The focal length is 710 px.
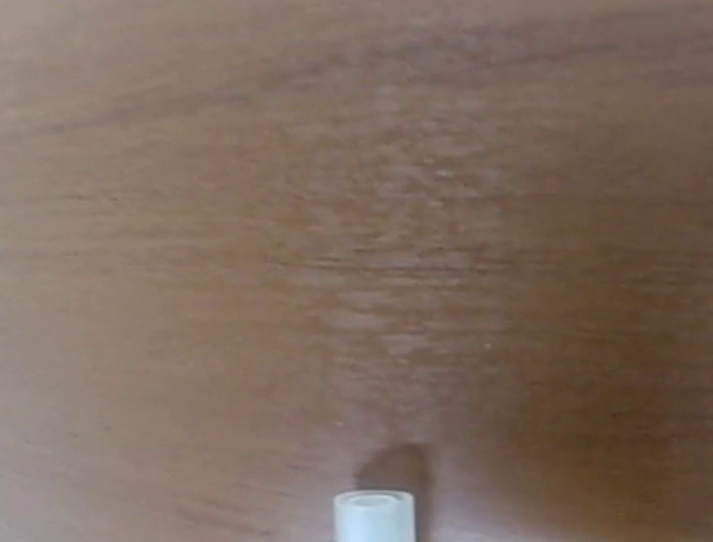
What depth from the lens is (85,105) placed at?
17.3cm

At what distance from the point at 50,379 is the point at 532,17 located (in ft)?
0.481

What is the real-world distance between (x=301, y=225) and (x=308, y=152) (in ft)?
0.051

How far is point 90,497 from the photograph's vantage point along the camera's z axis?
0.165m

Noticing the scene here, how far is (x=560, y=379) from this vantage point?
0.126 m

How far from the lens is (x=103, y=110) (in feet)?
0.560

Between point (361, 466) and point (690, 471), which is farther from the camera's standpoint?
point (361, 466)

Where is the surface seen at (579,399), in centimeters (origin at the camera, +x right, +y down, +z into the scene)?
(4.1, 2.4, 12.4)

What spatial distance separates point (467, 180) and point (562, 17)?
3.9 centimetres

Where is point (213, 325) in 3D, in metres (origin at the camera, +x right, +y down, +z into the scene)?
(-0.032, 0.012, 0.153)

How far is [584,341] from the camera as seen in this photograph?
12.5cm

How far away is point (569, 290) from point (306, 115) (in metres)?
0.066

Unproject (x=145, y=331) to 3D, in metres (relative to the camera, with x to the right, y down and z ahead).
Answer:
(-0.050, 0.014, 0.161)

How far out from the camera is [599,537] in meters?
0.121

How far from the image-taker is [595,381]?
123 mm

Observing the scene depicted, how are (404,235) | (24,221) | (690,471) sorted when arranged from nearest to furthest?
(690,471)
(404,235)
(24,221)

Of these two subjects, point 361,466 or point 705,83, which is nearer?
point 705,83

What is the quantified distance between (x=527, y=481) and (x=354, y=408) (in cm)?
3.7

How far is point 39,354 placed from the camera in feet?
0.571

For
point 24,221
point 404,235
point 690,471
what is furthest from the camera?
point 24,221

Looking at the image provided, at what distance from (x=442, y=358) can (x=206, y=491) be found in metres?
0.063

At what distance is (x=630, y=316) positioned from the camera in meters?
0.122

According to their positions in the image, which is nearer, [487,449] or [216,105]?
[487,449]
